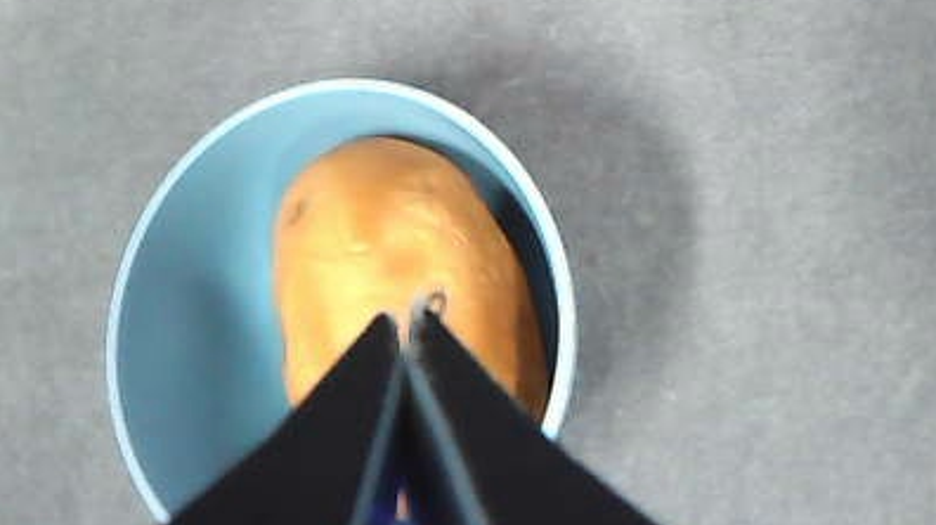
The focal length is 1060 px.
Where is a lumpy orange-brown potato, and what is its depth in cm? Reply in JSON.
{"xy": [400, 263], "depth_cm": 24.3}
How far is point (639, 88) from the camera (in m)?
0.293
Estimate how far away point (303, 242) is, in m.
0.255
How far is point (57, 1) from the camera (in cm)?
37.6
